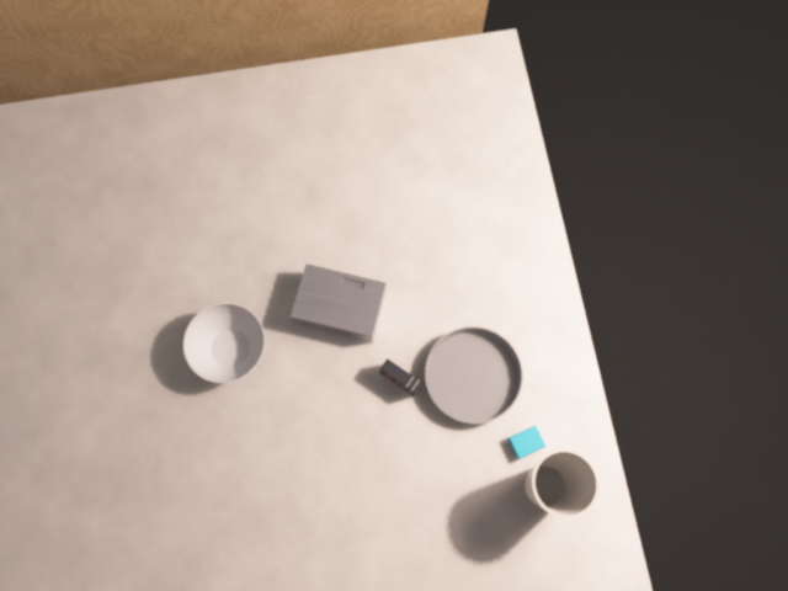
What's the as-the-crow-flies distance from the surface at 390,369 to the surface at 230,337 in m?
0.21 metres
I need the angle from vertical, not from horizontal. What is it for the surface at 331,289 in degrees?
90°
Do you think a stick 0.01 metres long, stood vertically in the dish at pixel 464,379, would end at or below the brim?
yes
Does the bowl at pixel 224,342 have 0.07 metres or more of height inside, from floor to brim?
no
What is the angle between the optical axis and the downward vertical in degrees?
15°
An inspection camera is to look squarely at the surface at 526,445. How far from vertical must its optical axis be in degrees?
0°
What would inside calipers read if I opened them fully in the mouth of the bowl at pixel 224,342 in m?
0.09 metres
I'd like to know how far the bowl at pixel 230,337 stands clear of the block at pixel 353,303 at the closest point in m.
0.03 metres
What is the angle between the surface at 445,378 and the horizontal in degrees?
0°
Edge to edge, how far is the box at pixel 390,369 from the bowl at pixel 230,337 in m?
0.14 metres
